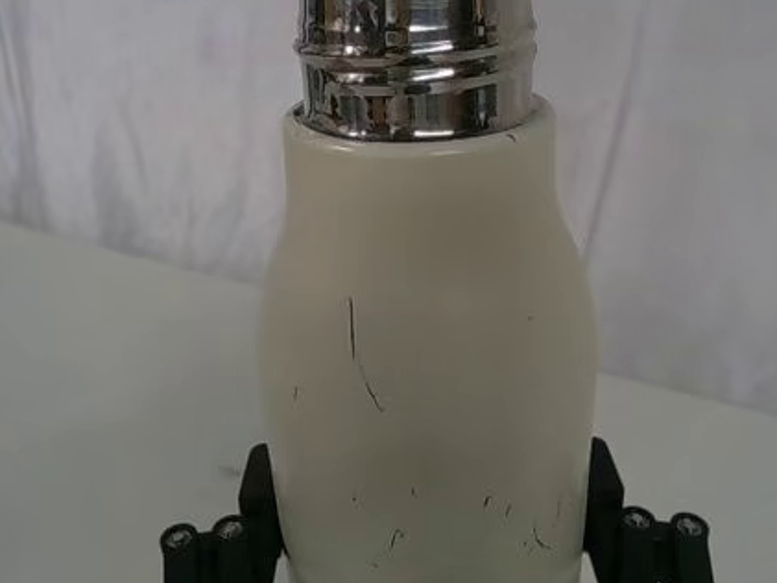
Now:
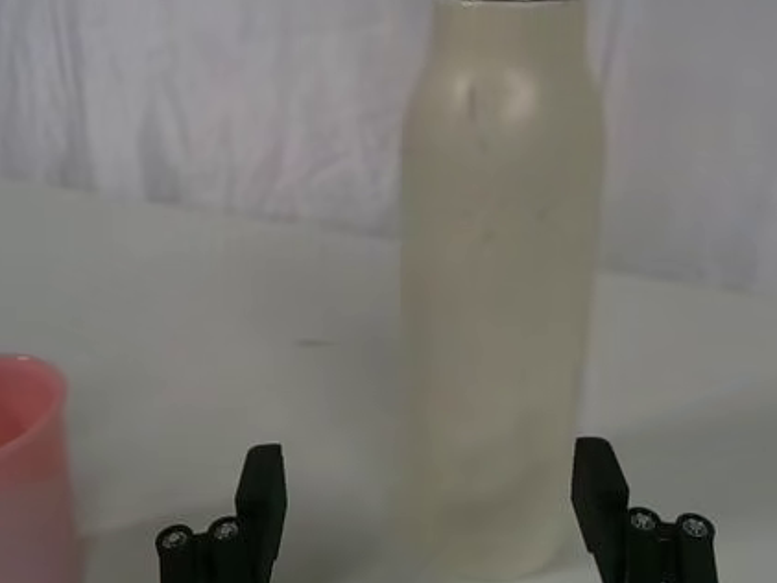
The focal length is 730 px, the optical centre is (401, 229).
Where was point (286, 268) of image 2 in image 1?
[230, 344]
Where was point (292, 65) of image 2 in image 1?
[257, 92]
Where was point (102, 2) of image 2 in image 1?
[50, 11]
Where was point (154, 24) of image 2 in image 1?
[105, 39]
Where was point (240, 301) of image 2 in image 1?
[165, 392]
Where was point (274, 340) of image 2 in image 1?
[192, 456]
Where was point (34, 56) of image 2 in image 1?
out of view
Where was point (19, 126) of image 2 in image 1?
out of view
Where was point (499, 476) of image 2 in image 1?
out of view
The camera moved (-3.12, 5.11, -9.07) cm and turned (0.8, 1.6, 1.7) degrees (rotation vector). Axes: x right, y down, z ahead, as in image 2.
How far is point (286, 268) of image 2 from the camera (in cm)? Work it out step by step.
Same point in image 1: (230, 344)
Lens distortion: small
Corrected for the turn = (230, 344) rotated by (-0.8, -1.6, -1.7) degrees = (212, 361)
Disparity in y = 361 − 268 = 93 px
Pixels from centre = 361 − 229 = 132 px
Depth = (focal length × move down − pixels from centre × move ahead) ÷ disparity = (730 × 5.11 − 132 × (-9.07)) ÷ 93 = (3730.3 − (-1197.24)) ÷ 93 = 4927.54 ÷ 93 = 53.0 cm
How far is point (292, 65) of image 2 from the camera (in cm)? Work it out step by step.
Same point in image 1: (257, 92)
Lens distortion: small
Corrected for the turn = (257, 92) rotated by (-0.8, -1.6, -1.7) degrees = (232, 106)
Disparity in x = 232 − 292 = -60 px
Pixels from centre = 232 − 401 = -169 px
Depth = (focal length × move right − pixels from centre × move ahead) ÷ disparity = (730 × (-3.12) − (-169) × (-9.07)) ÷ (-60) = (-2277.6 − 1532.83) ÷ (-60) = -3810.43 ÷ (-60) = 63.5 cm
